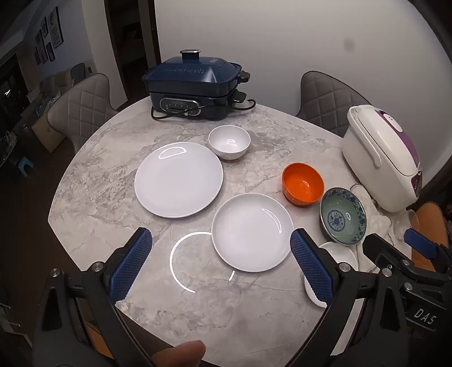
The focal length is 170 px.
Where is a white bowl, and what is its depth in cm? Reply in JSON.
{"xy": [229, 142], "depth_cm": 48.1}
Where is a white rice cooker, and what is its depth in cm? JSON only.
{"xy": [367, 143], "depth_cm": 32.5}
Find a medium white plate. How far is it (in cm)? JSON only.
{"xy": [251, 227], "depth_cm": 36.4}
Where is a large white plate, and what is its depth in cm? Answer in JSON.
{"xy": [179, 179], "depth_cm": 43.1}
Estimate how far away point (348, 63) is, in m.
0.546
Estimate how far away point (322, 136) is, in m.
0.544
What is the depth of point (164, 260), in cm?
31.9
